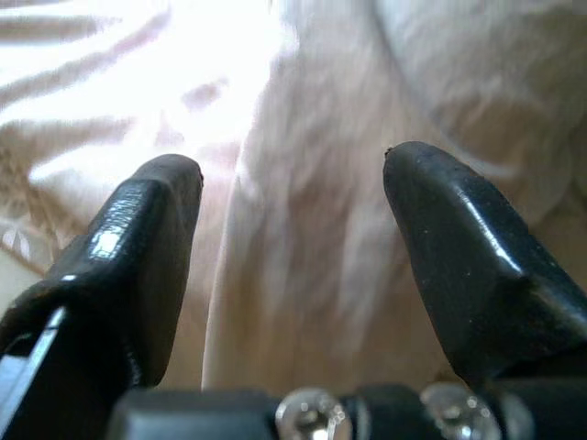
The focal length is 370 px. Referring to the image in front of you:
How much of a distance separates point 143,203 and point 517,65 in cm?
15.4

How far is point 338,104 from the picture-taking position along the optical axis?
0.137 metres

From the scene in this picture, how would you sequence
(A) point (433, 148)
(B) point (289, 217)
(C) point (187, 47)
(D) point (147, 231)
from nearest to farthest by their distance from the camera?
(D) point (147, 231) → (A) point (433, 148) → (B) point (289, 217) → (C) point (187, 47)

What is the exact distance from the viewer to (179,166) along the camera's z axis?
0.274 feet

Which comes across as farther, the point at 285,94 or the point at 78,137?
the point at 78,137

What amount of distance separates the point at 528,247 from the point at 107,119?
7.39 inches

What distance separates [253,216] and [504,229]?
85 millimetres

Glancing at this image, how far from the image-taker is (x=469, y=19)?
0.141m

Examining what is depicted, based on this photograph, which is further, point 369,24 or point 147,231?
point 369,24

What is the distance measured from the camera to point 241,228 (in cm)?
12.8

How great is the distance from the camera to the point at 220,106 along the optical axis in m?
0.169

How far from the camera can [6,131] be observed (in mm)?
201

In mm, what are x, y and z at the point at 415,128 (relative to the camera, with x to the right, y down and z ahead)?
(46, -33, 139)

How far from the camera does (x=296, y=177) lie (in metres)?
0.131

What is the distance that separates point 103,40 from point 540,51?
209 millimetres

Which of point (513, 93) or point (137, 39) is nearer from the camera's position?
point (513, 93)

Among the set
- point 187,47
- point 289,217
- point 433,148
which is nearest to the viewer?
point 433,148

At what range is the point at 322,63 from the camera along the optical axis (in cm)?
14.0

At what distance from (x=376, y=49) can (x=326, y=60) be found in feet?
0.067

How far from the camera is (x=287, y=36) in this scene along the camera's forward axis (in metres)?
0.143

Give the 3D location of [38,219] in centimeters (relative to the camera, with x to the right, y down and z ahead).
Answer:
(-14.0, 0.3, 20.0)

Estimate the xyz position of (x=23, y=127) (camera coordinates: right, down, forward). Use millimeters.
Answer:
(-143, -46, 194)

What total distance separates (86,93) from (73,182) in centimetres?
4.5
